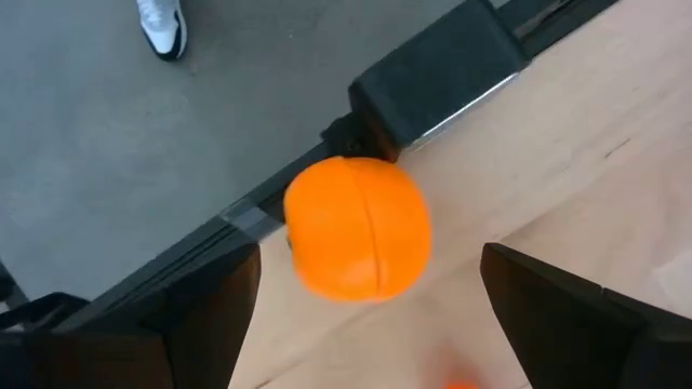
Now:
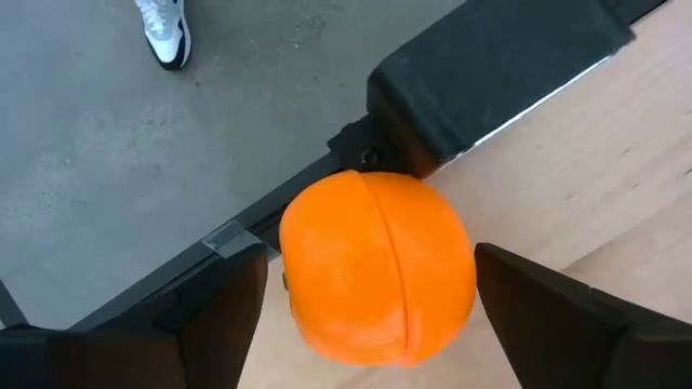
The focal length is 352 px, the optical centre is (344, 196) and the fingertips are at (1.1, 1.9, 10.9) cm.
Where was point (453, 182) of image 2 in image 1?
[419, 164]
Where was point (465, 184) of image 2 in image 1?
[430, 167]
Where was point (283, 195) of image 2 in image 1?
[285, 176]
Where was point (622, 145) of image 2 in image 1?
[554, 135]
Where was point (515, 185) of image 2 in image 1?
[469, 167]
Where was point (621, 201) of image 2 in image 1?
[554, 180]
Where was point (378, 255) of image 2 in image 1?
[358, 223]
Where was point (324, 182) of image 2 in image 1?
[317, 166]
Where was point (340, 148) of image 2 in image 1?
[330, 139]
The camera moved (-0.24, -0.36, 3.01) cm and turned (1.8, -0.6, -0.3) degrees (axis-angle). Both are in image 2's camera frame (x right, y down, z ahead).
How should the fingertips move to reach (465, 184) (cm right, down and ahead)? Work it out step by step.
Same point in image 1: (430, 167)
Lens distortion: small
With the camera's turn undone = (430, 167) rotated by (-1.8, 0.6, 0.3) degrees = (434, 179)
Shift in x = 434 - 465 = -31 px
Pixels from centre = 434 - 344 = 90 px
Depth = (focal length * move right - pixels from centre * move ahead) / shift = (352 * (-0.24) - 90 * 3.01) / (-31) = (-84.48 - 270.9) / (-31) = -355.38 / (-31) = 11.5 cm
Right of the camera = (x - centre x) * depth / focal length = (465 - 344) * 11.5 / 352 = 4.0 cm
Down from the camera = (y - centre y) * depth / focal length = (184 - 196) * 11.5 / 352 = -0.4 cm
Offset = (right, down, depth) - fingertips = (4.0, -0.4, 11.5) - (1.1, 1.9, 10.9) = (2.9, -2.3, 0.6) cm
Would the fingertips close on that exact spot? no
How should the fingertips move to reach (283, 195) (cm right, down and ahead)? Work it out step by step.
Same point in image 1: (285, 176)
Lens distortion: small
With the camera's turn undone = (285, 176) rotated by (-1.8, 0.6, 0.3) degrees = (289, 187)
Shift in y = 187 - 195 = -8 px, too small to triangulate
Estimated depth: about 12.6 cm
Right of the camera = (x - centre x) * depth / focal length = (283 - 344) * 12.6 / 352 = -2.2 cm
Down from the camera = (y - centre y) * depth / focal length = (195 - 196) * 12.6 / 352 = 0.0 cm
Offset = (right, down, depth) - fingertips = (-2.2, 0.0, 12.6) - (1.1, 1.9, 10.9) = (-3.3, -1.9, 1.7) cm
Would the fingertips close on that exact spot? no
